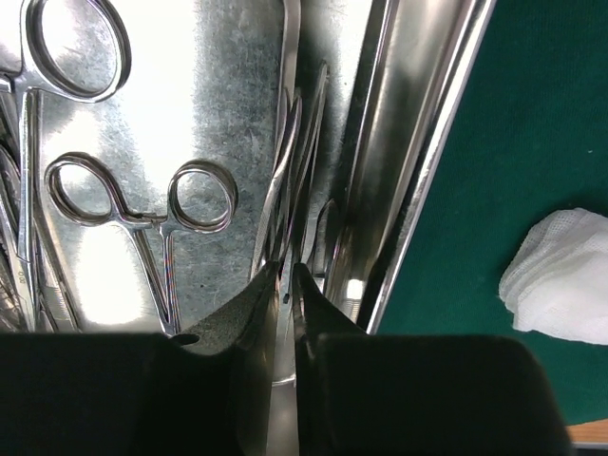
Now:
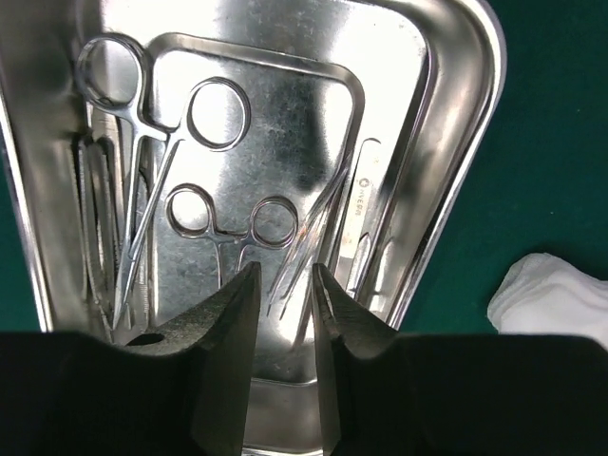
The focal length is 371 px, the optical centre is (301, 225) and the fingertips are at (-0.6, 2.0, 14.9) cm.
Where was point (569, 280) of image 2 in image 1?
out of view
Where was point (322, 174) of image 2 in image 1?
[254, 122]
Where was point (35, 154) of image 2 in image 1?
out of view
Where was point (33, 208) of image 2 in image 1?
out of view
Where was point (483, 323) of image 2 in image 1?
[493, 305]
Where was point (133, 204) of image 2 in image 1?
[5, 189]
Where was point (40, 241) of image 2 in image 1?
out of view
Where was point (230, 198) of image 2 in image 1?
[133, 167]
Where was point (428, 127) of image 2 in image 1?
[400, 35]
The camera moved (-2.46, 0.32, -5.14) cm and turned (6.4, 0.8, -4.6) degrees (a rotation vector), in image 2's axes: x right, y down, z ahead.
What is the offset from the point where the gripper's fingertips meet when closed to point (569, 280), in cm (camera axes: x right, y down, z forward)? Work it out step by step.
In image 1: out of view, so can't triangulate
Estimated depth ≈ 18.0 cm
Right of the camera ≈ 13.2 cm
Down from the camera ≈ 2.7 cm
From the fingertips = (right, down, depth) - fingertips = (13.2, 2.7, 18.0) - (-0.6, 2.0, 14.9) = (13.8, 0.7, 3.1) cm
Would closing now pinch that exact spot? no
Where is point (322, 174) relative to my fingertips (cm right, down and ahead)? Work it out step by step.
In image 1: (254, 122)
Lens distortion: small
Corrected for the turn = (254, 122) rotated by (-6.4, -0.8, 4.6) degrees = (257, 162)
Parallax in x = 257 - 322 = -65 px
Pixels from centre = 257 - 301 = -44 px
Depth = (focal length · move right - pixels from centre · move ahead) / parallax = (371 · (-2.46) - (-44) · (-5.14)) / (-65) = (-912.66 - 226.16) / (-65) = -1138.82 / (-65) = 17.5 cm
Right of the camera = (x - centre x) · depth / focal length = (322 - 301) · 17.5 / 371 = 1.0 cm
Down from the camera = (y - centre y) · depth / focal length = (174 - 225) · 17.5 / 371 = -2.4 cm
From the fingertips = (right, down, depth) - fingertips = (1.0, -2.4, 17.5) - (-0.6, 2.0, 14.9) = (1.6, -4.4, 2.6) cm
Would closing now pinch that exact spot? no
